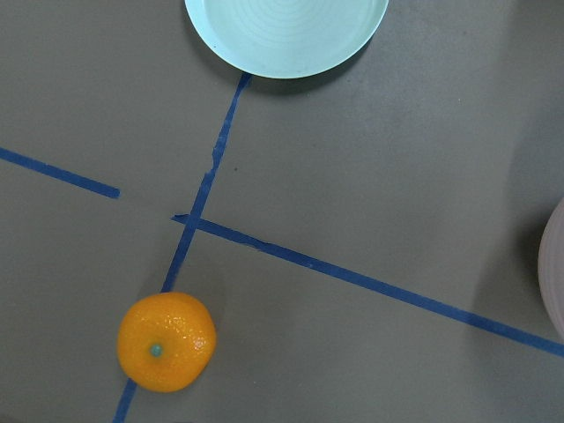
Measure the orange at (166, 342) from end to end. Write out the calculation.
Physical size ≈ 7.3 cm
Endpoints: (166, 293), (166, 391)
Size in the image = 391 - 293 = 98 px
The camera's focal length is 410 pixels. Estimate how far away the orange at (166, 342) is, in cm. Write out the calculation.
Depth = focal length × physical size / size in the image = 410 × 7.3 / 98 = 30.5 cm
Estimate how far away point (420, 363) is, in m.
0.34
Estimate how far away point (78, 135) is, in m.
0.38
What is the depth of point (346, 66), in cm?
36.9
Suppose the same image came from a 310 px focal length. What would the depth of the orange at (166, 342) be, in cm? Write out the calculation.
Depth = focal length × physical size / size in the image = 310 × 7.3 / 98 = 23.1 cm
